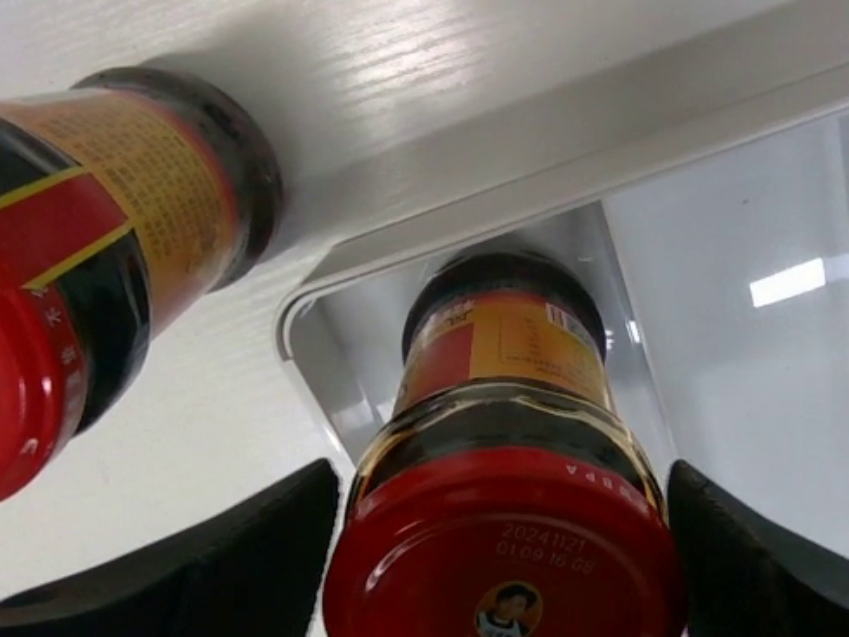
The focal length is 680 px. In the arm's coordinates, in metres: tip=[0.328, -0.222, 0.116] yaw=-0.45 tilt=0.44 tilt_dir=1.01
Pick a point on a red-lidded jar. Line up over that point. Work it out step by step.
Red-lidded jar: pixel (503, 585)
Going straight down, the gripper lands at: (497, 470)
Gap right in the image ≈ 0.000 m
Gap up in the image ≈ 0.002 m
Image right, in the arm's axes = (cos(yaw), sin(yaw)) = (cos(-0.45), sin(-0.45)) = (0.900, -0.435)
Image up, in the arm's axes = (-sin(yaw), cos(yaw)) = (0.435, 0.900)
Move = gap right × image right + gap up × image up = 0.000 × (0.900, -0.435) + 0.002 × (0.435, 0.900) = (0.001, 0.002) m
Goal = tip + move = (0.328, -0.222) + (0.001, 0.002) = (0.329, -0.220) m
Distance to move = √(0.001² + 0.002²) = 0.002 m
Lined up before moving (within 0.02 m)? 0.002 < 0.02, so yes
